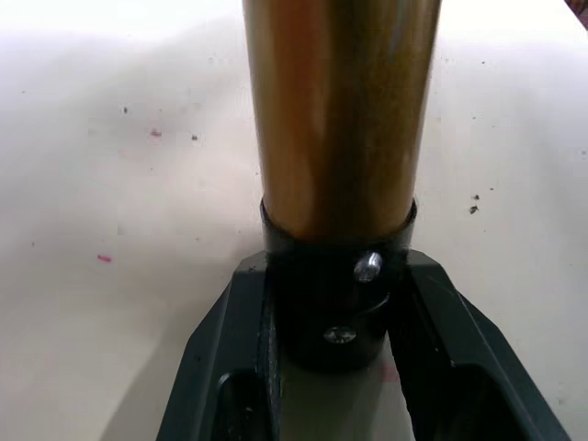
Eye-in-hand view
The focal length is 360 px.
What is the distance between the spot at pixel 433,315 and the spot at pixel 182,246, measured point to point? Answer in millimeters. Roughly is fine. Leave out the unit.
82

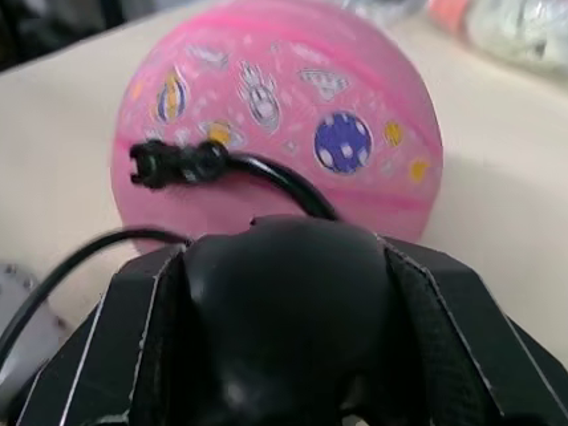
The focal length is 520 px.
What is the distance between the spot at pixel 514,43 and the spot at pixel 219,424, measured point to point? Answer in millimeters. Roughly is fine. Leave out the unit.
538

